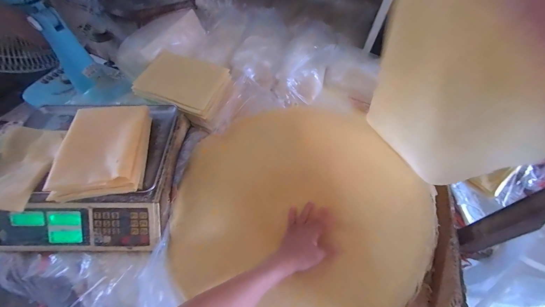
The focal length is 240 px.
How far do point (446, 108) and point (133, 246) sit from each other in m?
0.57

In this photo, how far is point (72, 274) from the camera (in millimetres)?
471

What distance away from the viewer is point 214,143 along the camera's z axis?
637 mm

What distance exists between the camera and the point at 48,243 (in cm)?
47.1

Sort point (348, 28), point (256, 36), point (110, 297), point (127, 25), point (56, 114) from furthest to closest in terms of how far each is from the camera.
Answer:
point (348, 28), point (127, 25), point (256, 36), point (56, 114), point (110, 297)

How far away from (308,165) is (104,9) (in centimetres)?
79.1

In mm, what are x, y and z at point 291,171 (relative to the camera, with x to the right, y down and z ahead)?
(55, 51, 678)

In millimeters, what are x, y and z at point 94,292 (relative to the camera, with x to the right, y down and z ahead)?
(-331, 259, 449)

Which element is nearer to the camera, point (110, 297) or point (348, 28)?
point (110, 297)

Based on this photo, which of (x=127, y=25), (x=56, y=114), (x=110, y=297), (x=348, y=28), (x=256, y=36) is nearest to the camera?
(x=110, y=297)

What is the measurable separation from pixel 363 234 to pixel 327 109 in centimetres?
32.7

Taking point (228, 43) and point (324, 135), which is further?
point (228, 43)

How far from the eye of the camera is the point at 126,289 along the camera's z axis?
1.478 feet

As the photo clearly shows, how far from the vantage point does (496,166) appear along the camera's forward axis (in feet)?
1.15

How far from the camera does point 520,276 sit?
0.33 meters

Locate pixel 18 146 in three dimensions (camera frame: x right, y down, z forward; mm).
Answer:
(-537, -14, 509)

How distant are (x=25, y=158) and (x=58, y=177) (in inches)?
6.01

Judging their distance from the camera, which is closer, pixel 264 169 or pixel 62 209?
pixel 62 209

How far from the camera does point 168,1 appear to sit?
2.603 ft

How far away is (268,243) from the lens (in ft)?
1.71

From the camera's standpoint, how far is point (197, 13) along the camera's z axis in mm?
783

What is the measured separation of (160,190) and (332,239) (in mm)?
361

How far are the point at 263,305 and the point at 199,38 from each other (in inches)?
29.51
